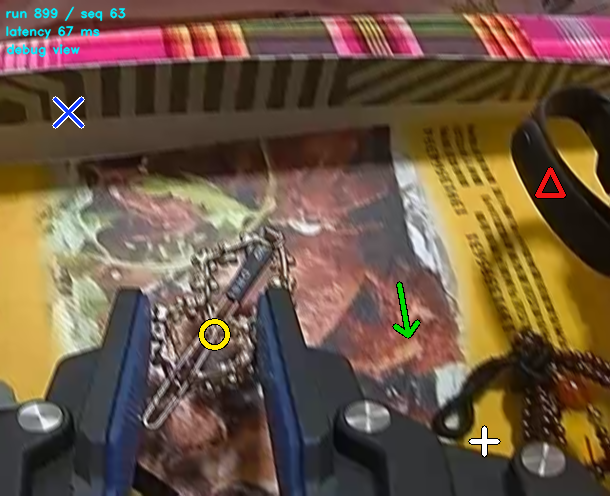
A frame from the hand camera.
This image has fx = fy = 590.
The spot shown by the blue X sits 6.1 inches from the camera.
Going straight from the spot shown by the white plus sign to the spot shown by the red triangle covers 2.9 inches.
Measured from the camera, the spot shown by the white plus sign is 6.2 inches away.
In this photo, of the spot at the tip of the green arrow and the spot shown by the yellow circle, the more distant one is the spot at the tip of the green arrow.
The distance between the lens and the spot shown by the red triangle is 6.1 inches.
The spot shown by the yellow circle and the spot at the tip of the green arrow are 2.3 inches apart.
